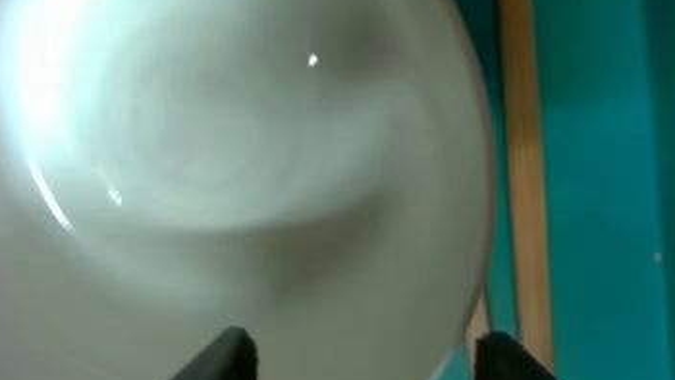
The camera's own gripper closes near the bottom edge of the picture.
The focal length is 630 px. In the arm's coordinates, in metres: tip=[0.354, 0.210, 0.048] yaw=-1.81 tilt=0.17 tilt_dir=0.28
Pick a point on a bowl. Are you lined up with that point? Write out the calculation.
Bowl: pixel (120, 118)
Spot straight below the gripper: (377, 262)
Offset right in the image ≈ -0.057 m
Offset up in the image ≈ 0.025 m
Image right, in the arm's axes = (cos(yaw), sin(yaw)) = (cos(-1.81), sin(-1.81)) = (-0.237, -0.972)
Image up, in the arm's axes = (-sin(yaw), cos(yaw)) = (0.972, -0.237)
Move = offset right * image right + offset up * image up = -0.057 * (-0.237, -0.972) + 0.025 * (0.972, -0.237) = (0.038, 0.049) m
Target = tip + move = (0.354, 0.210) + (0.038, 0.049) = (0.392, 0.259) m
Distance to move = sqrt(0.038^2 + 0.049^2) = 0.062 m
Lined up (within 0.02 m)? 0.062 >= 0.02, so no
